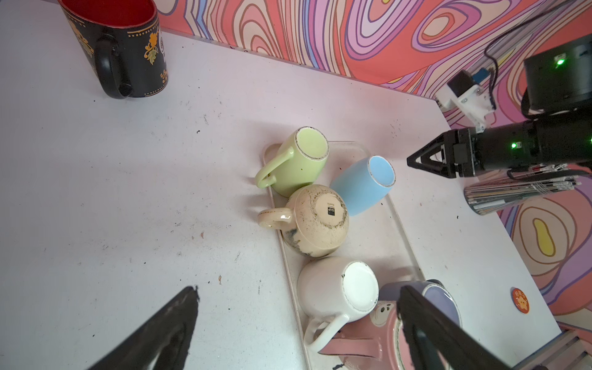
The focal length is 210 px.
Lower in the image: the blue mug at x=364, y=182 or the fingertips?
The fingertips.

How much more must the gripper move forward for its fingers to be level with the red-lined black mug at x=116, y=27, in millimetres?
Approx. 254 mm.

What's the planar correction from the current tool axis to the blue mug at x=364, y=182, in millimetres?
111 mm to the right / 63 mm down.

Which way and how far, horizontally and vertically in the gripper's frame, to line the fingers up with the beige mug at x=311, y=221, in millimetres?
20 mm to the right / 79 mm down.

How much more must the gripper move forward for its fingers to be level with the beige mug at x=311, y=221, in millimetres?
Approx. 161 mm.

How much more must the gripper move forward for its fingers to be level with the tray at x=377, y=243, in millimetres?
Approx. 250 mm.

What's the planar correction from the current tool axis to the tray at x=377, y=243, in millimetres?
160 mm to the right / 196 mm down.

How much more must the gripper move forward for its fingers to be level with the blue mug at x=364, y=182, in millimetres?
Approx. 233 mm.

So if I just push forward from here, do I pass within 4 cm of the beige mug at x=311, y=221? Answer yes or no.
No.

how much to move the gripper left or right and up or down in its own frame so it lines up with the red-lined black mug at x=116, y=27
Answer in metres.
0.225 m to the left / 0.133 m up.

